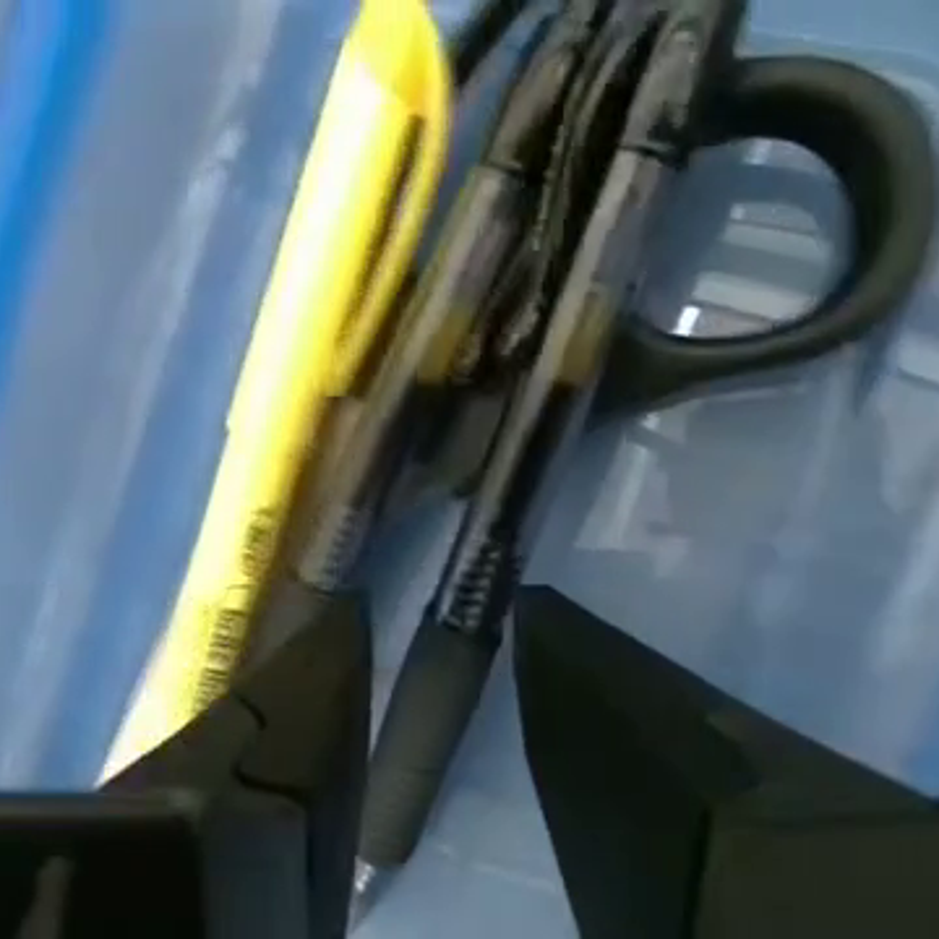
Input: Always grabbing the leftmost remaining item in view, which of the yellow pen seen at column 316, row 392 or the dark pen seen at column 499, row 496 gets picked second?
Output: the dark pen
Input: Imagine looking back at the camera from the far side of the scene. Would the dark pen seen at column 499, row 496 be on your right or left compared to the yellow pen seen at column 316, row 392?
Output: left
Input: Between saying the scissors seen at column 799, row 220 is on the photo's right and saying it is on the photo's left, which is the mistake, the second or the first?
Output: the second
